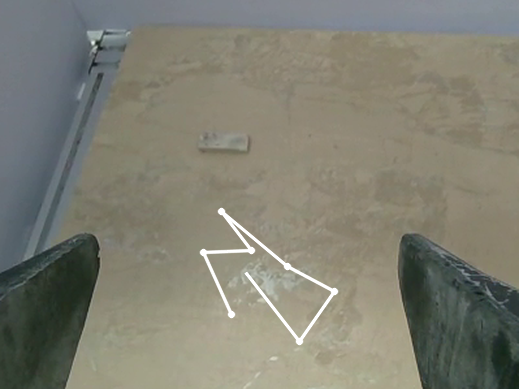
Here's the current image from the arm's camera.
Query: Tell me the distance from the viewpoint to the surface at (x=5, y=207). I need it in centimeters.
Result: 53.7 cm
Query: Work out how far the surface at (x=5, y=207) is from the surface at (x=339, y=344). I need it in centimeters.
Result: 36.7 cm
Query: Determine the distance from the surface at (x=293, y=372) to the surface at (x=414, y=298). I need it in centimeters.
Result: 33.2 cm
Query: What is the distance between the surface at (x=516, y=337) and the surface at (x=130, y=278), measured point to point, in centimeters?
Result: 45.4 cm
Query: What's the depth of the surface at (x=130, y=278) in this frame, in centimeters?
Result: 49.8 cm
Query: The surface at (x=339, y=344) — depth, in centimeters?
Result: 45.0 cm
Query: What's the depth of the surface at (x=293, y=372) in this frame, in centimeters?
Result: 44.2 cm
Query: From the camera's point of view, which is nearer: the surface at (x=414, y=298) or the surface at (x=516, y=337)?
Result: The surface at (x=516, y=337)
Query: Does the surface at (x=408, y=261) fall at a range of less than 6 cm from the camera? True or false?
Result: False
